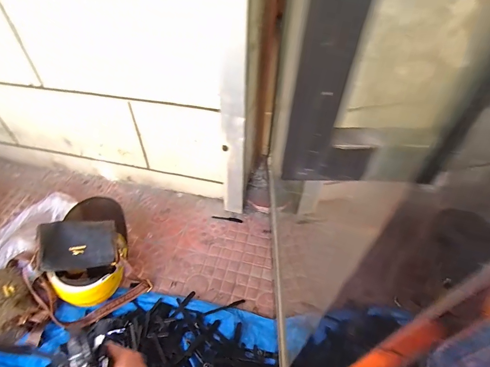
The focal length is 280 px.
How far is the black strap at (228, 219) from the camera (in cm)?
111.4
